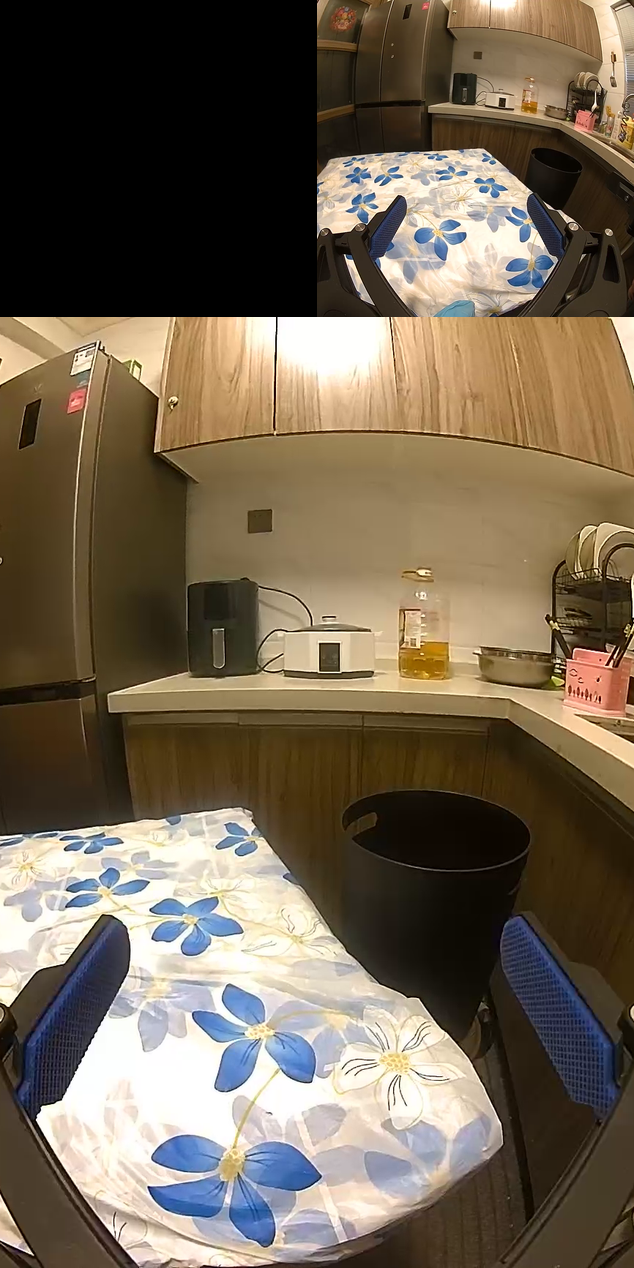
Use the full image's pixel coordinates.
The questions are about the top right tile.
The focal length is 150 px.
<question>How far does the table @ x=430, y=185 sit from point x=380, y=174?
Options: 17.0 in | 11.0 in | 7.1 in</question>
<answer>7.1 in</answer>
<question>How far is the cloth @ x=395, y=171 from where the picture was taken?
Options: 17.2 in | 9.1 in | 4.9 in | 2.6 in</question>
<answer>17.2 in</answer>
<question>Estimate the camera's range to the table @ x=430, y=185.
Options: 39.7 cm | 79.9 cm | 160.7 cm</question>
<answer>39.7 cm</answer>
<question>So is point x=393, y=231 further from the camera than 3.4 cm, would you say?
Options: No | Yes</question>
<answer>Yes</answer>
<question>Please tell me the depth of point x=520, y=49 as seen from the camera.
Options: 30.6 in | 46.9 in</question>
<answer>46.9 in</answer>
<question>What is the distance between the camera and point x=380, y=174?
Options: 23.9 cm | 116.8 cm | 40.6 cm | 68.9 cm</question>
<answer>40.6 cm</answer>
